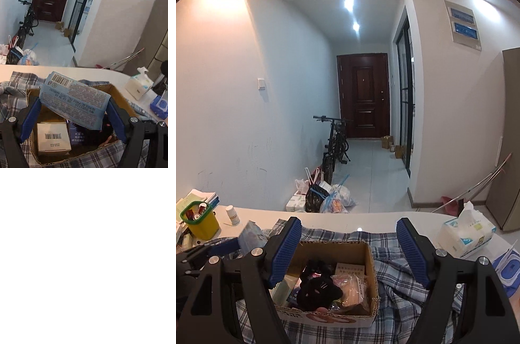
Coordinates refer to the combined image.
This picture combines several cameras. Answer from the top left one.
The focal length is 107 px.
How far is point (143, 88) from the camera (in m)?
0.355
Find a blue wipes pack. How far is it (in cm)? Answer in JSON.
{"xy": [160, 106], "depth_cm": 34.3}
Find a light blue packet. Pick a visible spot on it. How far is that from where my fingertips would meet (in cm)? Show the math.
Where the fingertips would meet: at (72, 97), depth ≈ 13.1 cm
Light blue packet: at (73, 100), depth ≈ 10.4 cm
Forward = object depth − fingertip depth = 10.4 − 13.1 = -2.7 cm
Right of the fingertips ≈ 0.0 cm
Down from the fingertips ≈ -0.4 cm
Total distance = √(forward² + right² + down²) = √((-2.7)² + 0.0² + (-0.4)²) = 2.7 cm
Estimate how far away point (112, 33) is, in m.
1.435
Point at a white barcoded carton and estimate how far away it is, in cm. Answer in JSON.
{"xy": [53, 138], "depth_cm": 13.9}
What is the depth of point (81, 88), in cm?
11.0
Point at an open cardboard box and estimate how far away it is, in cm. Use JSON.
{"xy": [118, 93], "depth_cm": 24.4}
